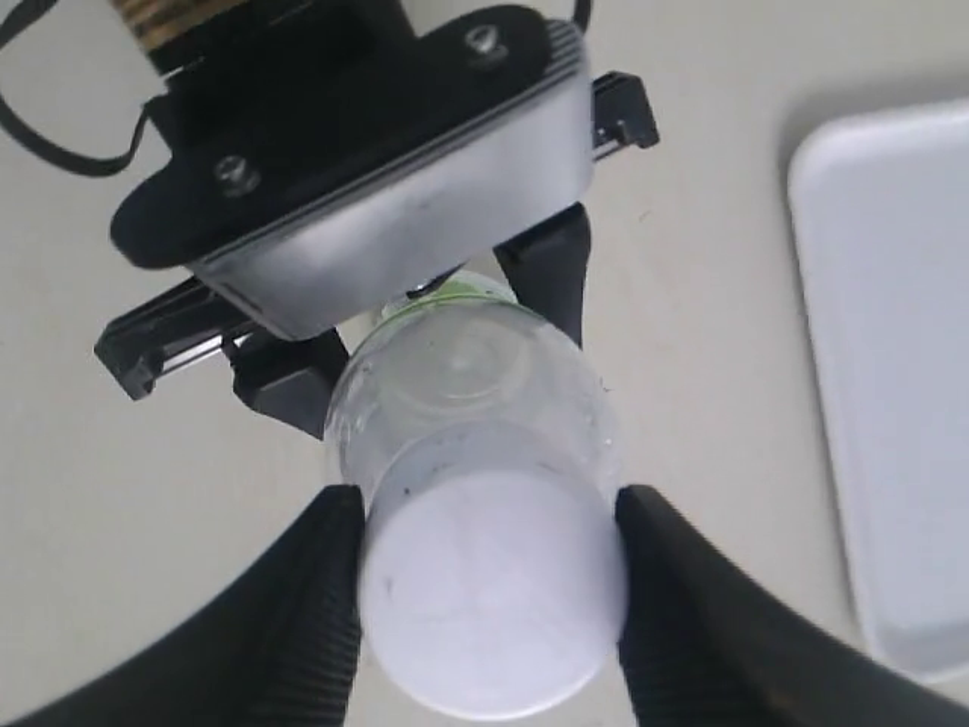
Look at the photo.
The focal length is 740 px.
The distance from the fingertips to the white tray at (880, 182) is 327 mm.
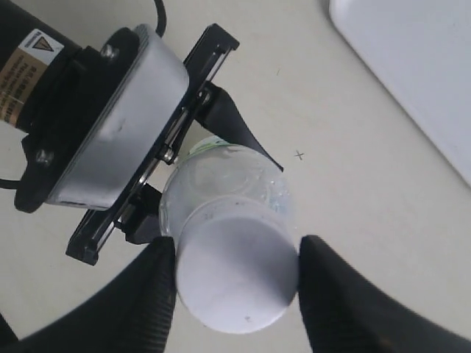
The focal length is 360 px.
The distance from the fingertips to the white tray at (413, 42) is 322 mm.
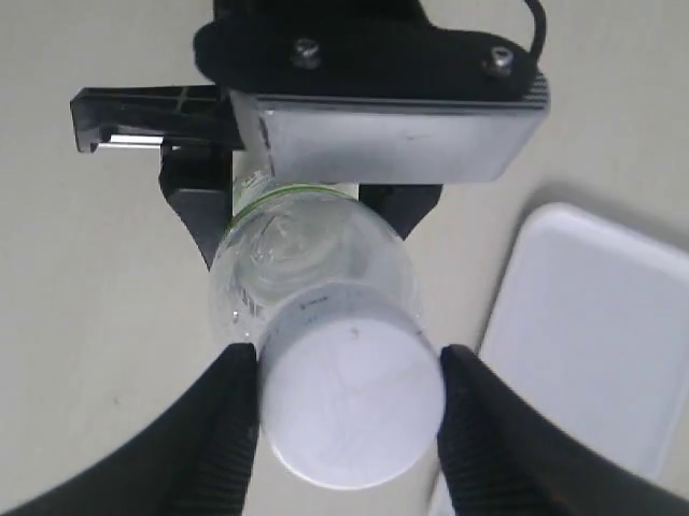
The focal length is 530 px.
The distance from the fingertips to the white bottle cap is 13 mm.
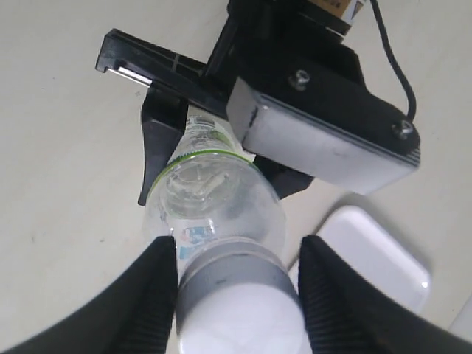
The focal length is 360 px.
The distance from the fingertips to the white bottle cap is 38 mm.
